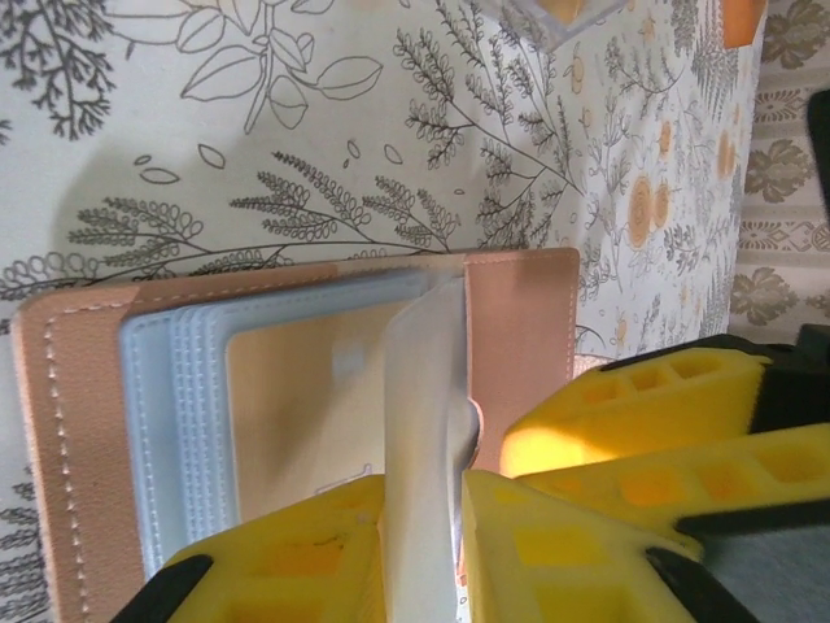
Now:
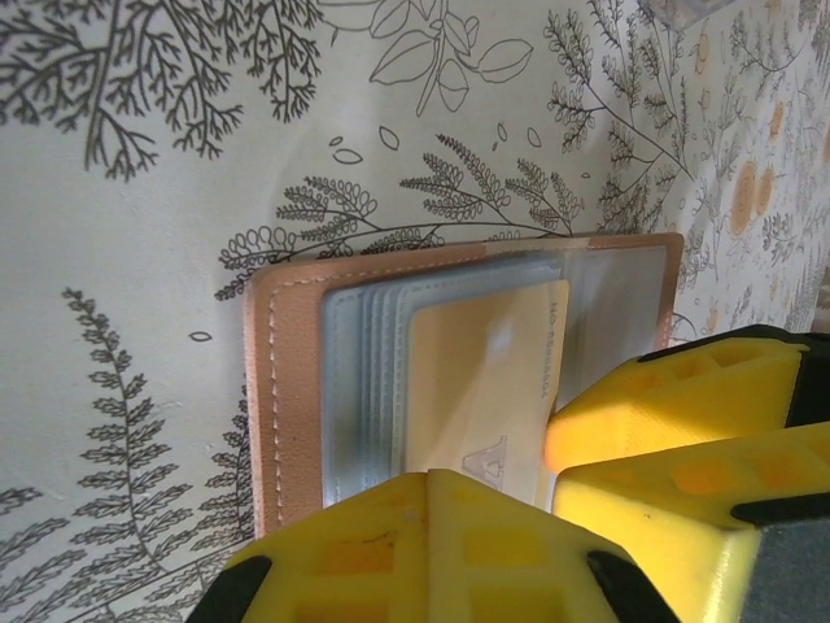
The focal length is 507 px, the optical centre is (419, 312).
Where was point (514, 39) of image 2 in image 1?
[358, 56]
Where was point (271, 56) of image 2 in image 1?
[46, 68]
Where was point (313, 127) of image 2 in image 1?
[110, 145]
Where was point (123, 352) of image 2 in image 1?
out of view
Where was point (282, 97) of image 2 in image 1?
[64, 113]
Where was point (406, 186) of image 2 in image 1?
[239, 206]
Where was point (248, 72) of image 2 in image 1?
[14, 84]
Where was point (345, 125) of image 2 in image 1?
[153, 142]
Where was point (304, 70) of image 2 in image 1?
[92, 84]
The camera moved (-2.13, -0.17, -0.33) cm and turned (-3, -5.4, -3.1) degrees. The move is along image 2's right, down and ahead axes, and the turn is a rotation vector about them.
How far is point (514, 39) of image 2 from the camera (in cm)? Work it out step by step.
In image 1: (358, 56)
Lens distortion: small
Without the rotation = (358, 56) rotated by (3, 5.4, 3.1) degrees = (420, 22)
Disparity in x = 420 - 514 = -94 px
Pixels from centre = 420 - 419 = 1 px
Depth = (focal length * move right - pixels from centre * move ahead) / disparity = (507 * (-2.13) - 1 * (-0.33)) / (-94) = (-1079.91 - (-0.33)) / (-94) = -1079.58 / (-94) = 11.5 cm
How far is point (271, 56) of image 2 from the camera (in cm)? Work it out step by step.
In image 1: (46, 68)
Lens distortion: small
Without the rotation = (46, 68) rotated by (3, 5.4, 3.1) degrees = (120, 32)
Disparity in x = 120 - 271 = -151 px
Pixels from centre = 120 - 419 = -299 px
Depth = (focal length * move right - pixels from centre * move ahead) / disparity = (507 * (-2.13) - (-299) * (-0.33)) / (-151) = (-1079.91 - 98.67) / (-151) = -1178.58 / (-151) = 7.8 cm
